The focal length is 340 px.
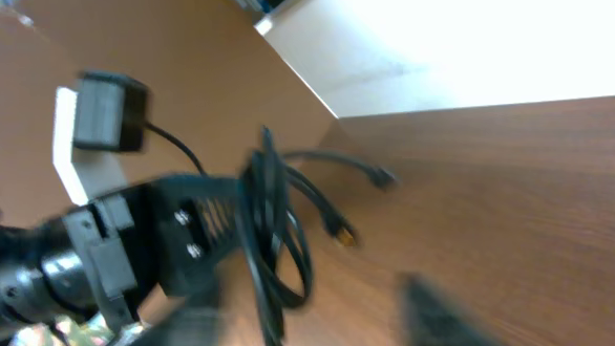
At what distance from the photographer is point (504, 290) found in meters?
0.423

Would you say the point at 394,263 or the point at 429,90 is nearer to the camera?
the point at 394,263

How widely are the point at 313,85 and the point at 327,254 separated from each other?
58.2 cm

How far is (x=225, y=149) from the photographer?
3.245ft

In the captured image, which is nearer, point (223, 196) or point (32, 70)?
point (223, 196)

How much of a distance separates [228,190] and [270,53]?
913 mm

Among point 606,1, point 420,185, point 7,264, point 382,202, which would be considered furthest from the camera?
point 382,202

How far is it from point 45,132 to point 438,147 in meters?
0.872

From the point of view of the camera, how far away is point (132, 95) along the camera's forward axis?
19.7 cm

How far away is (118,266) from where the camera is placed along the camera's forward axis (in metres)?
0.165

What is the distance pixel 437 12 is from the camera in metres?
0.574

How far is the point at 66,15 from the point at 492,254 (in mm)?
989

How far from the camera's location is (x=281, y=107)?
106.5 cm

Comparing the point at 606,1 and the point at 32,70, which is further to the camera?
the point at 32,70

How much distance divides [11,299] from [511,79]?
27.28 inches

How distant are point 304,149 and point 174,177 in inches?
36.31

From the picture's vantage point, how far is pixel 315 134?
1.133 m

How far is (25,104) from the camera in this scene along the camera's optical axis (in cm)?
76.2

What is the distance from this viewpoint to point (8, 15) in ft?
2.406

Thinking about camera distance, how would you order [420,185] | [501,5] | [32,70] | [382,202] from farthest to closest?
[32,70] > [382,202] > [420,185] > [501,5]

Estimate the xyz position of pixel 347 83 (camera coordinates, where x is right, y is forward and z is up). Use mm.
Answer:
(113, 944, 251)

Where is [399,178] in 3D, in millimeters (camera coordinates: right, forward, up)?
(195, 718, -12)

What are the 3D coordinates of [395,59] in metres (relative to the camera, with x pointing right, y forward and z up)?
(0.193, 0.739, 0.251)
